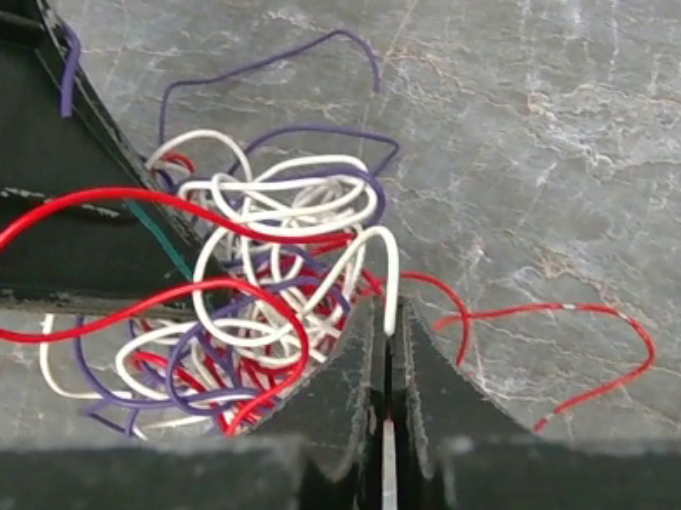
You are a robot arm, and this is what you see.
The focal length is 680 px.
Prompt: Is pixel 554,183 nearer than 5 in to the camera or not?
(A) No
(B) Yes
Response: (A) No

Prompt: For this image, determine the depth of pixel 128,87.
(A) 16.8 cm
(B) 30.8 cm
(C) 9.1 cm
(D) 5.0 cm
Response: (B) 30.8 cm

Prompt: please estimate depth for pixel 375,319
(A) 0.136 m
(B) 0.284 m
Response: (A) 0.136 m

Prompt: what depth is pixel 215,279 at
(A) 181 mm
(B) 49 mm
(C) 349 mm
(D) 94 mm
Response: (A) 181 mm

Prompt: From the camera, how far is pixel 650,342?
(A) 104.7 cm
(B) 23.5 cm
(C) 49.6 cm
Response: (B) 23.5 cm

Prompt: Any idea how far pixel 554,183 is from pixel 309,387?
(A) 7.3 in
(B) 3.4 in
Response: (A) 7.3 in

